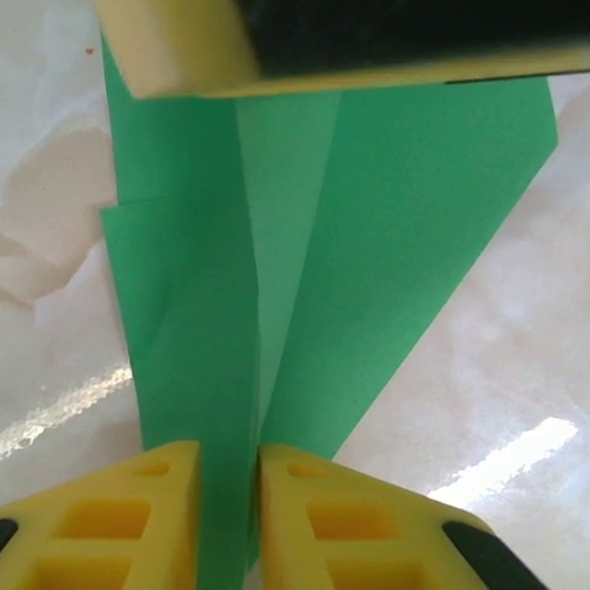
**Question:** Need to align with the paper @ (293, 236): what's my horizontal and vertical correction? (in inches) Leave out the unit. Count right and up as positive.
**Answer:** [+0.5, +1.3]

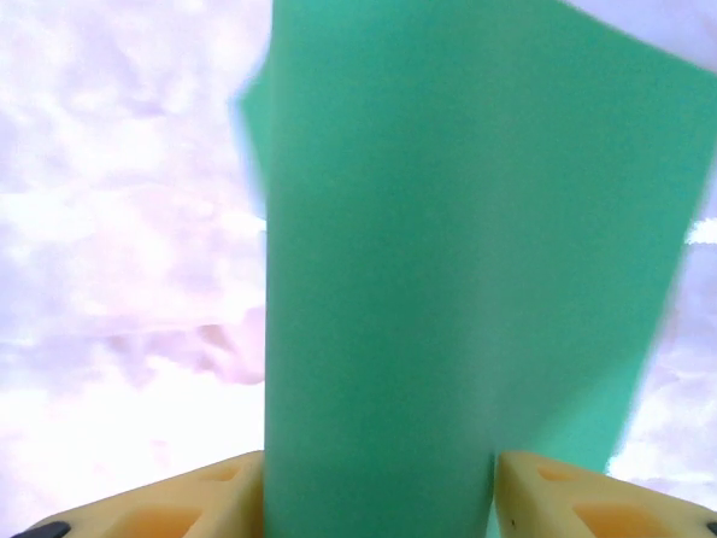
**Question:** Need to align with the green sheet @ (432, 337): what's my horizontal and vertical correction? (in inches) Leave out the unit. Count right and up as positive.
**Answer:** [+0.2, +1.4]

